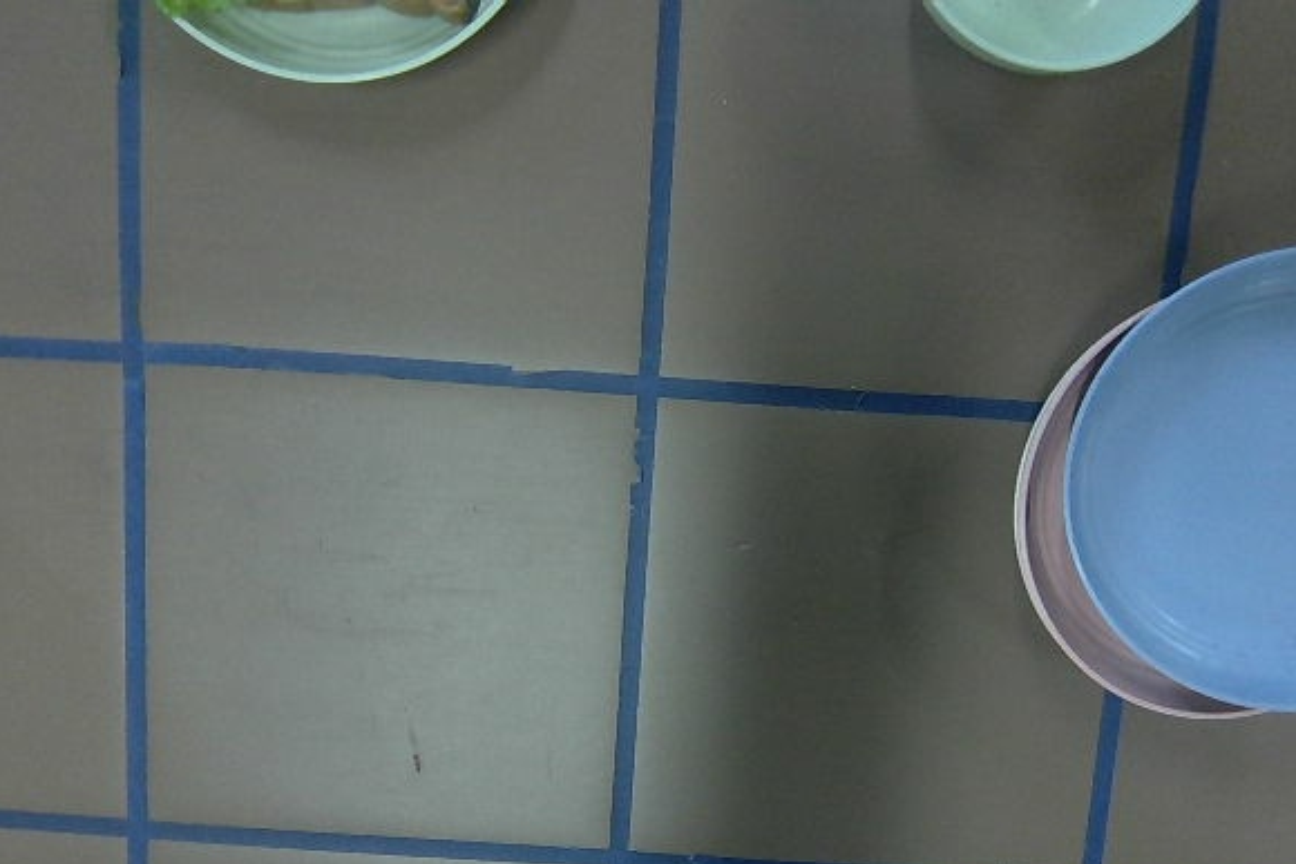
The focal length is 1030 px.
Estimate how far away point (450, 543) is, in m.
0.495
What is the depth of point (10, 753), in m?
0.511
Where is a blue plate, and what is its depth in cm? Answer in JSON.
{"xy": [1247, 456], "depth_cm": 48.3}
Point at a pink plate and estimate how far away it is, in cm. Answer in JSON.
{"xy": [1069, 612], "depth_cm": 48.3}
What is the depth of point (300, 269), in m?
0.476
